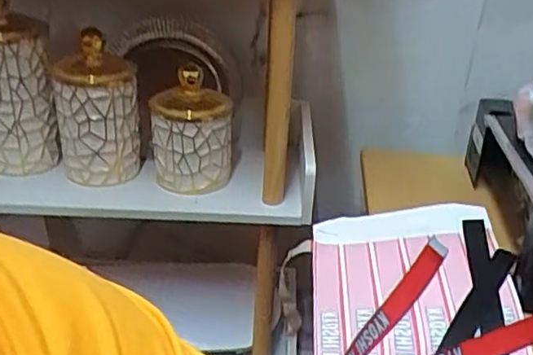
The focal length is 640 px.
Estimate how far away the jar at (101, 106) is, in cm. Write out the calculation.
Edges: (89, 26), (102, 186)
Actual span ≈ 22.1 cm
Apparent span = sqrt((102 - 89)^2 + (186 - 26)^2) = 161 px
Depth = focal length * actual span / apparent span = 640 * 22.1 / 161 = 87.9 cm
